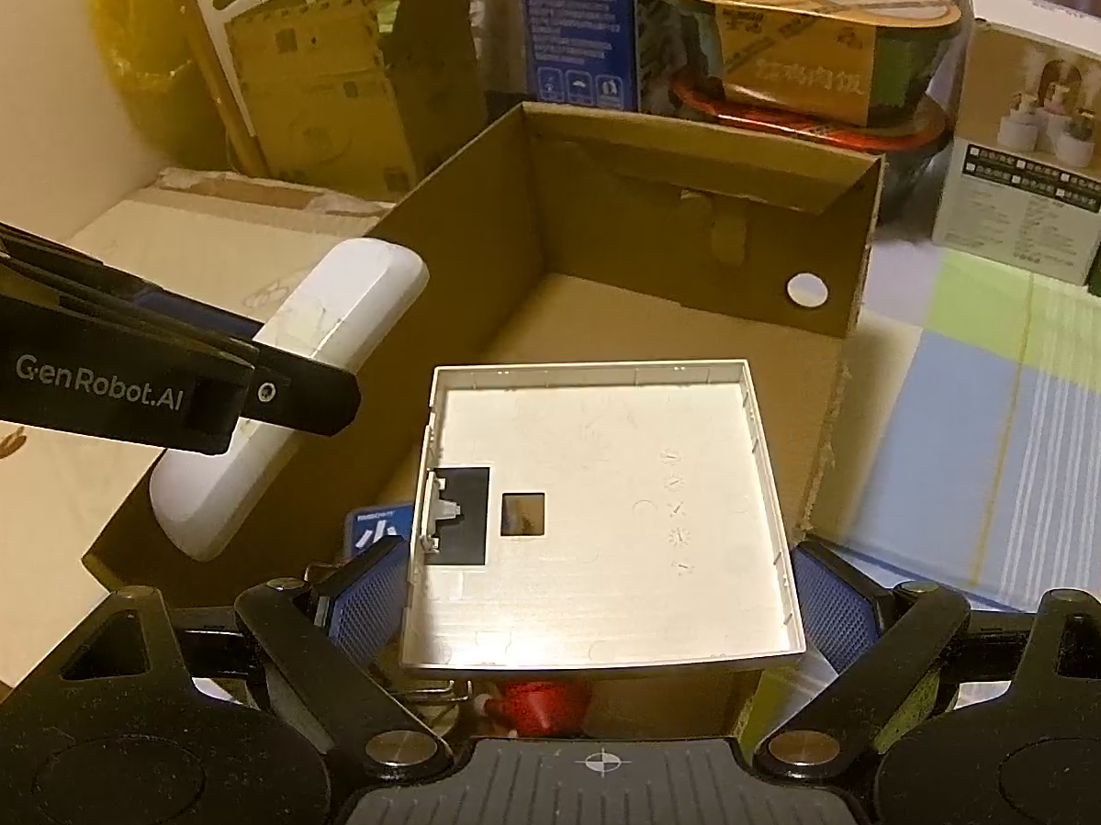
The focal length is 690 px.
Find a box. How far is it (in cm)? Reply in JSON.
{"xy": [1054, 83], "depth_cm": 33.9}
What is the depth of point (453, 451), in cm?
16.1
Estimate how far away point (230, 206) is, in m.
1.16
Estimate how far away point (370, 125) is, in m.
1.06
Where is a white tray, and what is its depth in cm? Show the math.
Position in the image: (657, 560)
Opposite edges: (415, 521), (780, 514)
Span in pixels = sqrt((780 - 415)^2 + (521 - 514)^2) = 365 px
Actual span: about 8.0 cm
Depth = focal length * actual span / span in pixels = 690 * 8.0 / 365 = 15.1 cm
